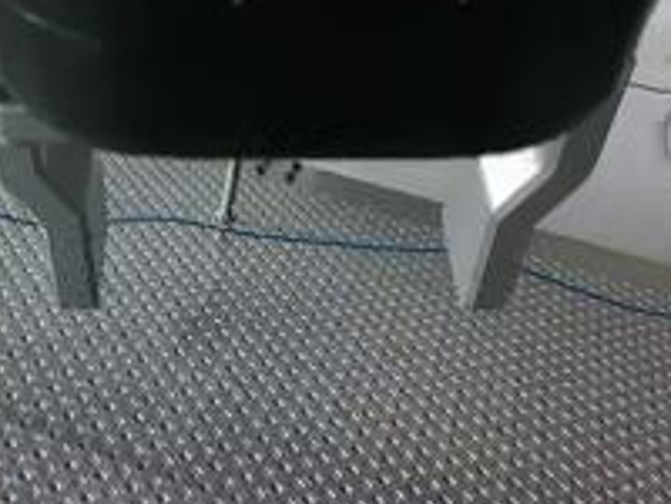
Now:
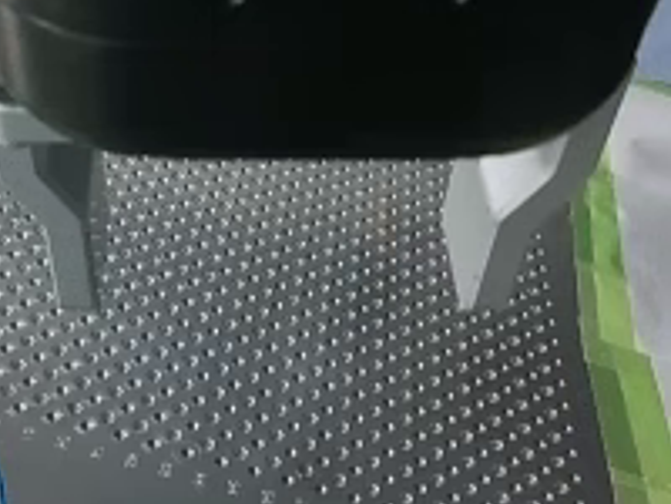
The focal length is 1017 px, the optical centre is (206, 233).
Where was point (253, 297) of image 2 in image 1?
out of view
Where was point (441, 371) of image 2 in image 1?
out of view
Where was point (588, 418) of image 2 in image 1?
out of view
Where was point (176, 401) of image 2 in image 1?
out of view
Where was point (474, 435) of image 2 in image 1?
out of view
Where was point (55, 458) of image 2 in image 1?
out of view
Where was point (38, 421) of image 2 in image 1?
out of view
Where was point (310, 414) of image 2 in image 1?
out of view
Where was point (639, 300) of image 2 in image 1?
out of view
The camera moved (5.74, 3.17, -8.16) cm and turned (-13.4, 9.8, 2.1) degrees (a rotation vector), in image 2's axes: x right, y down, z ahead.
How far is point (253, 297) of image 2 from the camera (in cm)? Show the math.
In image 1: out of view, so can't triangulate
Depth ~ 69.5 cm
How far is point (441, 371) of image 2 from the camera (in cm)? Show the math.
In image 1: out of view, so can't triangulate
Depth ~ 68.2 cm
